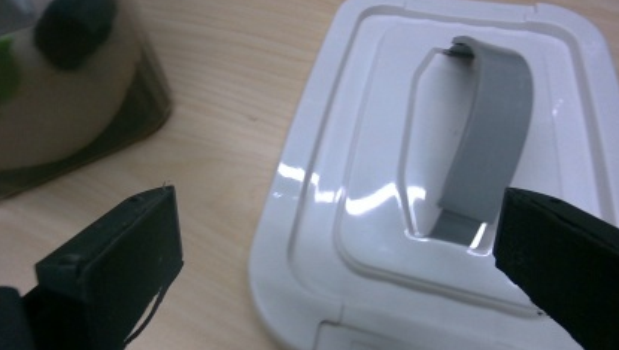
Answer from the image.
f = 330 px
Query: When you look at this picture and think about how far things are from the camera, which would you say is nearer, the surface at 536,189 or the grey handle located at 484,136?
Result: The grey handle located at 484,136.
